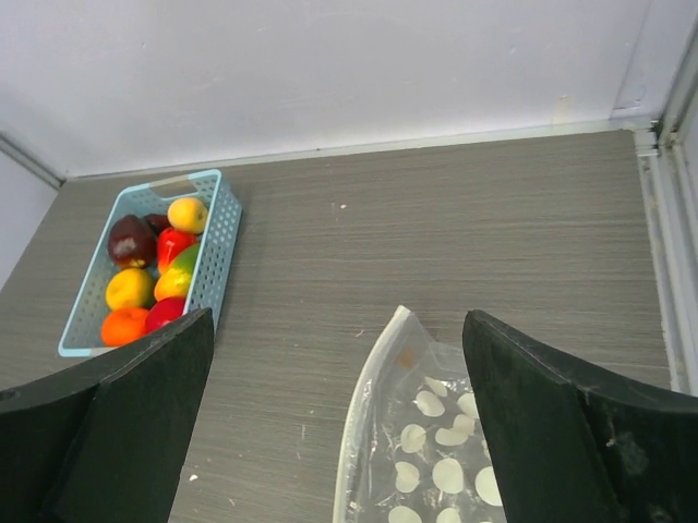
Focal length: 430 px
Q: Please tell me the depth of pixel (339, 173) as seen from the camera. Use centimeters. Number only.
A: 69.9
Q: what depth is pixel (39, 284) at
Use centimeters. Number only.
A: 82.0
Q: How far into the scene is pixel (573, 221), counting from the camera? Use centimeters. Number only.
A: 52.9
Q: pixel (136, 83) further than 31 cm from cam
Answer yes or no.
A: yes
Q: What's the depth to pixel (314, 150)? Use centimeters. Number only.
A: 75.0
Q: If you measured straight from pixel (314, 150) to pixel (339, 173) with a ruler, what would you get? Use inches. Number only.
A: 3.3
